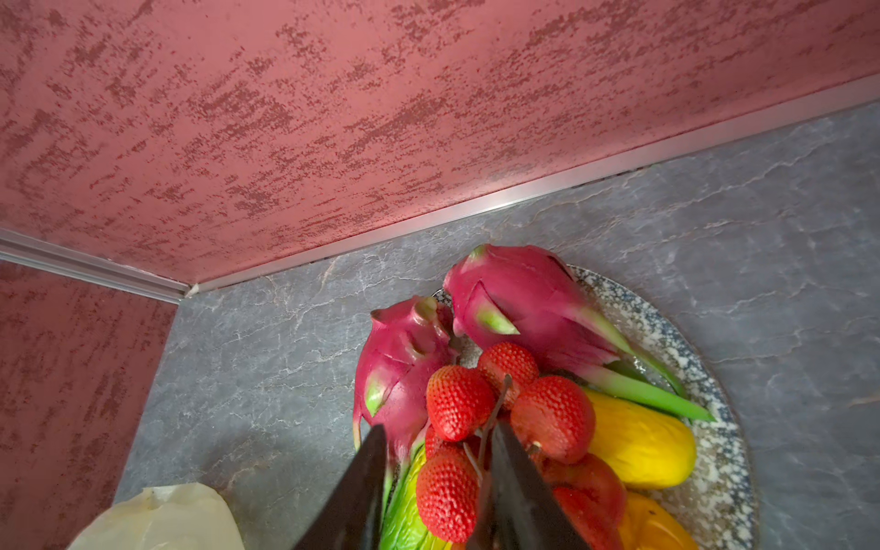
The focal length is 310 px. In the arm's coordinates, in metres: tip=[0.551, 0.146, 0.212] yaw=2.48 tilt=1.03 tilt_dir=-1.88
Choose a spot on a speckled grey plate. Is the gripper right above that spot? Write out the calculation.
Speckled grey plate: at (667, 332)
Spot straight below the gripper: (556, 441)
Error right in the image ~ 0.089 m
Error up in the image ~ 0.065 m
Image right, in the arm's axes = (cos(yaw), sin(yaw)) = (cos(2.48), sin(2.48)) = (-0.789, 0.614)
Image up, in the arm's axes = (-sin(yaw), cos(yaw)) = (-0.614, -0.789)
Move = error right * image right + error up * image up = 0.089 * (-0.789, 0.614) + 0.065 * (-0.614, -0.789) = (-0.110, 0.003) m
Target = tip + move = (0.551, 0.146) + (-0.110, 0.003) = (0.441, 0.149) m
Length of the move = sqrt((-0.110)**2 + 0.003**2) = 0.110 m
Lined up (within 0.02 m)? 0.110 >= 0.02, so no
